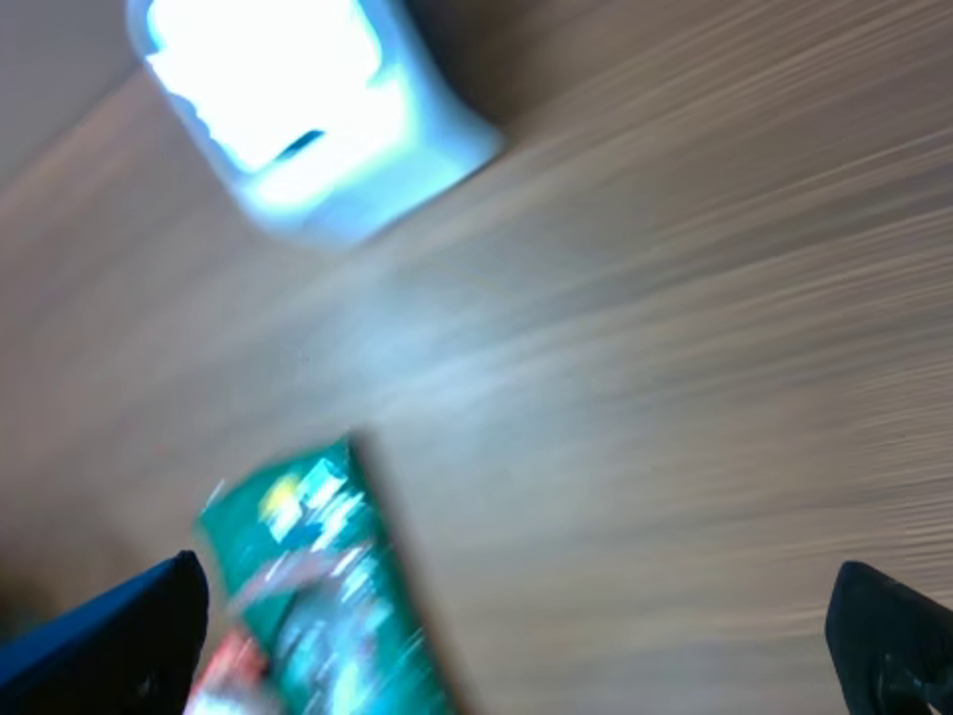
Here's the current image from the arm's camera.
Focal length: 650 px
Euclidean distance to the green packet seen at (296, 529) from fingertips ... 0.30 m.
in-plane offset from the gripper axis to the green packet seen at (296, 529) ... Left: 0.13 m, down: 0.17 m.
